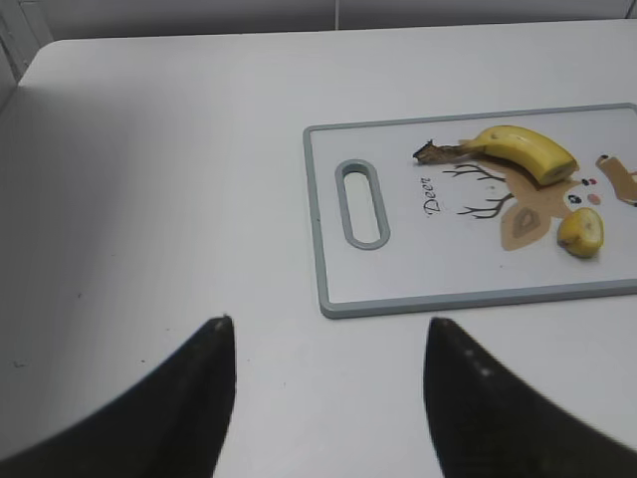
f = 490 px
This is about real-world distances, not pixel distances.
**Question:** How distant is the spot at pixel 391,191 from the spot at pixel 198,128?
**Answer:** 0.220 meters

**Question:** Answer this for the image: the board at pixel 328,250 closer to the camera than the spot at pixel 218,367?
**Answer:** No

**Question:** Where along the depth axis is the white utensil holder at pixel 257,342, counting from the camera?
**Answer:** No white utensil holder in this image

